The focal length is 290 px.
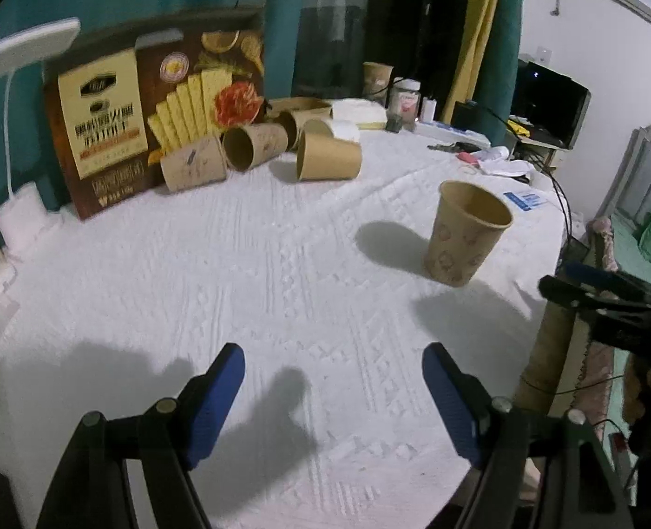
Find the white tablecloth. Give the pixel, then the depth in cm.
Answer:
(243, 280), 24.6 cm

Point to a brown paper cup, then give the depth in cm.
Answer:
[468,233], 20.9 cm

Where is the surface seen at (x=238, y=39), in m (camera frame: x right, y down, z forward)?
(-0.126, -0.323, 0.300)

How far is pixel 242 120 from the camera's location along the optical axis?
0.395 metres

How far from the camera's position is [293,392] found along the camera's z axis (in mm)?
177

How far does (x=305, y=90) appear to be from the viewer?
1.231 meters

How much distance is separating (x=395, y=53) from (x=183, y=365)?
1276 mm

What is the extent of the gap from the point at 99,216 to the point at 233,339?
11.79 inches

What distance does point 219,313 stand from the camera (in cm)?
21.9

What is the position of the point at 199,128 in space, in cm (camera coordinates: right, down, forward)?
(-18.4, -19.9, 35.5)

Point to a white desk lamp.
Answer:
(20, 57)

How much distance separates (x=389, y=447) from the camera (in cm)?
15.2

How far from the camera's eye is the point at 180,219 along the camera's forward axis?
306 millimetres

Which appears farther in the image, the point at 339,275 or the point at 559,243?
the point at 559,243

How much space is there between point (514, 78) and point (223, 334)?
1.235m

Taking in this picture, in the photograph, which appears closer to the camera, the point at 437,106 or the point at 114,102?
the point at 114,102

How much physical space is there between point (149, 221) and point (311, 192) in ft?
0.688

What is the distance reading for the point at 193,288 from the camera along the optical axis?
234 mm

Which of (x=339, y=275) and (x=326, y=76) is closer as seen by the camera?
(x=339, y=275)

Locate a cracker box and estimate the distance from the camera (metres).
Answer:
(150, 108), 0.284 metres

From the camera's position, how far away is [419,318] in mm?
229
